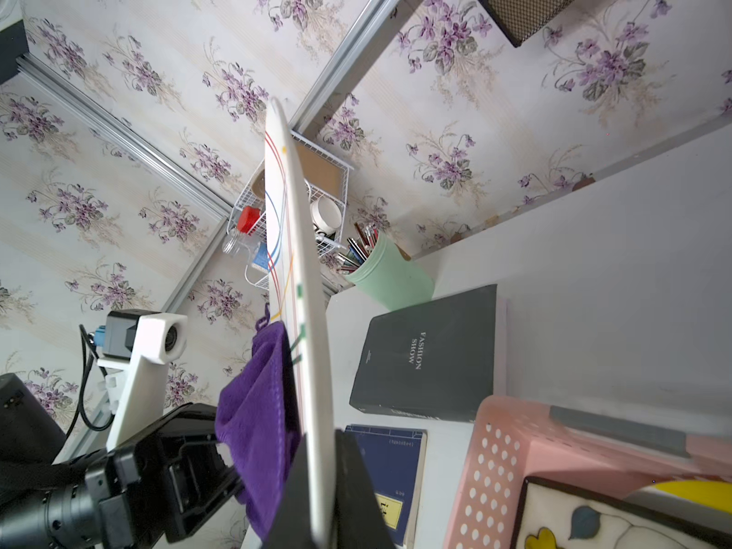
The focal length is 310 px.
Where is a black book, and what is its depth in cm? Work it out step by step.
Pixel: (433, 351)
Endpoints: (426, 418), (429, 302)
Size in the image = √((429 − 426)² + (418 − 302)²) = 116 px
True size ≈ 17.7 cm
Depth = focal length × true size ÷ size in the image = 310 × 17.7 ÷ 116 = 47.3 cm
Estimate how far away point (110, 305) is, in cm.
70.9
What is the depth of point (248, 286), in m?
0.91
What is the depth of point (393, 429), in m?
0.50
